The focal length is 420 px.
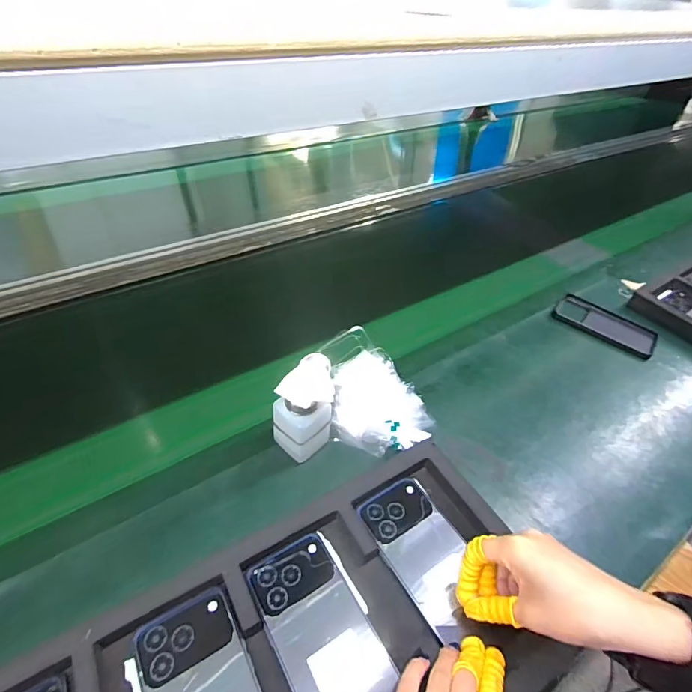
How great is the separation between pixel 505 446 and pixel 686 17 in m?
1.535

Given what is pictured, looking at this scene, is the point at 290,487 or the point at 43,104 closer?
the point at 290,487

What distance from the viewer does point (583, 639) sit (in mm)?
284

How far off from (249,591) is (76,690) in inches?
5.15

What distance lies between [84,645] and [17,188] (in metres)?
1.819

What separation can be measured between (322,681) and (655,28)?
1.897m

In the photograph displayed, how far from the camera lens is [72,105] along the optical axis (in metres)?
1.671

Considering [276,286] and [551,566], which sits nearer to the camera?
[551,566]

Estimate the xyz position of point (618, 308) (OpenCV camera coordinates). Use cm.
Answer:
(50.1, -6.8, 77.7)

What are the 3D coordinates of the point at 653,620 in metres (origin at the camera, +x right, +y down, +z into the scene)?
(0.198, 0.176, 0.271)

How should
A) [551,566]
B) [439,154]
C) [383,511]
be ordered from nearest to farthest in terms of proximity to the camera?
[551,566] < [383,511] < [439,154]

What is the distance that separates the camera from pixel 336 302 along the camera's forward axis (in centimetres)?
98.9

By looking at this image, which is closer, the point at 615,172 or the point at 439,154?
the point at 615,172

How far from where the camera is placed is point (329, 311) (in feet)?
3.242

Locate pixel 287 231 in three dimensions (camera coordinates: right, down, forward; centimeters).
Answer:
(-12.9, -25.2, 92.4)

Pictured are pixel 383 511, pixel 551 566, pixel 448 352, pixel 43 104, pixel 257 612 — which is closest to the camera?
pixel 551 566

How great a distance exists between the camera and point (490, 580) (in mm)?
362

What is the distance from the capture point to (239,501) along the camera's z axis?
0.482 meters

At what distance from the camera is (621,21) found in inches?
55.69

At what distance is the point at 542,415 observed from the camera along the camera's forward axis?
22.76 inches

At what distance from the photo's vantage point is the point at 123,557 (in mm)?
416

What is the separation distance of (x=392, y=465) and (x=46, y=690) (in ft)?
1.085

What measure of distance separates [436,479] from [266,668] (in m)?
0.231
